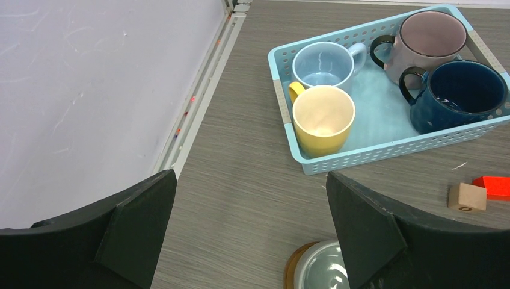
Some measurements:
What's the distance from the claw tips to the navy mug at (464, 90)? 39.6 cm away.
Is the cream-yellow mug at (323, 108) less than 40 cm from where the fingers end? True or false? true
Quick check: the blue basket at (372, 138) or the mauve mug at (429, 40), which is closer to the claw? Nearer: the blue basket
How far in front of the end effector tip, along its axis, is the small wooden block at (468, 195)? Approximately 8.2 cm.
Tell me the sideways distance I'd have to cover to line up with the small wooden block at (468, 195). Close to 28.1 cm to the right.
